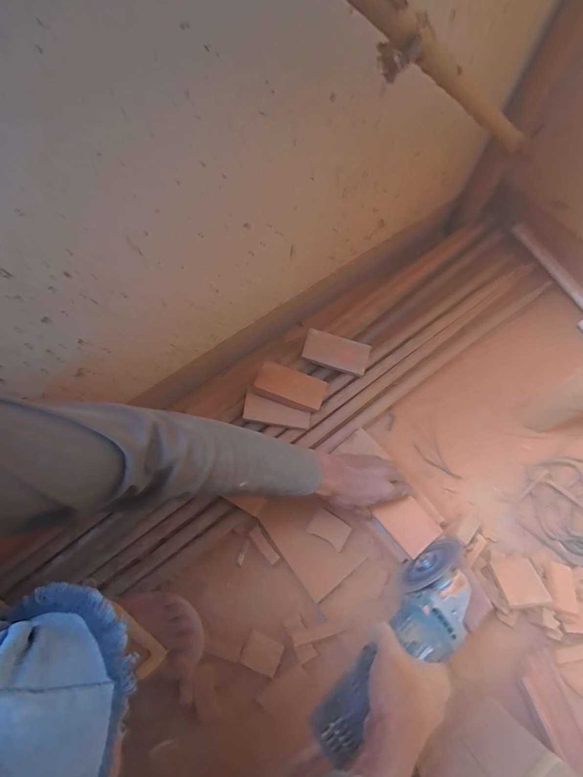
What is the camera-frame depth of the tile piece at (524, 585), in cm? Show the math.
Edge pixels: (505, 556), (533, 607)
True size parallel to the image plane: about 8.7 cm
Size in pixels = sqrt((533 - 505)^2 + (607 - 556)^2) = 58 px
Focal length: about 360 px
Depth = focal length * true size / size in pixels = 360 * 8.7 / 58 = 54.0 cm
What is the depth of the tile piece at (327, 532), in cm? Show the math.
Edge pixels: (312, 518), (347, 540)
True size parallel to the image plane: about 6.8 cm
Size in pixels = sqrt((347 - 312)^2 + (540 - 518)^2) = 41 px
Depth = focal length * true size / size in pixels = 360 * 6.8 / 41 = 59.7 cm
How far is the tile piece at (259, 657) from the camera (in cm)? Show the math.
Edge pixels: (244, 646), (280, 662)
True size parallel to the image plane: about 5.9 cm
Size in pixels = sqrt((280 - 244)^2 + (662 - 646)^2) = 39 px
Depth = focal length * true size / size in pixels = 360 * 5.9 / 39 = 54.5 cm
